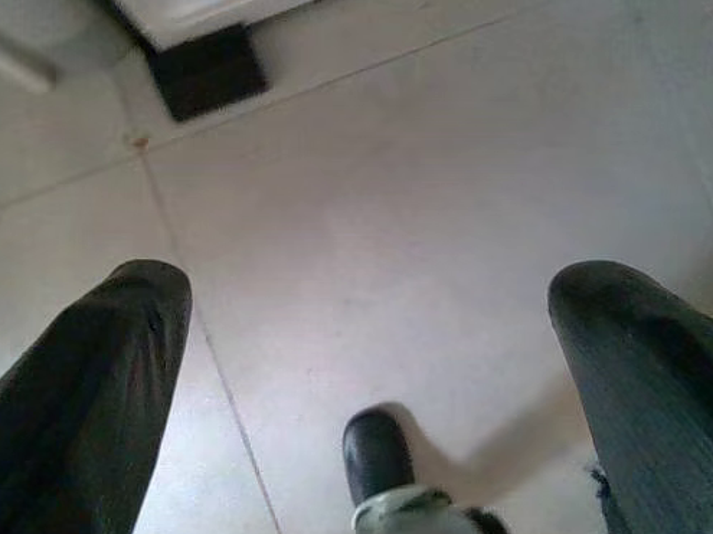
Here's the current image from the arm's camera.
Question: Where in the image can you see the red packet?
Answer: This image doesn't seem to have a red packet in it.

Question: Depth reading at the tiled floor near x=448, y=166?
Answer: From the viewpoint of this photo, the tiled floor near x=448, y=166 is 25.4in away.

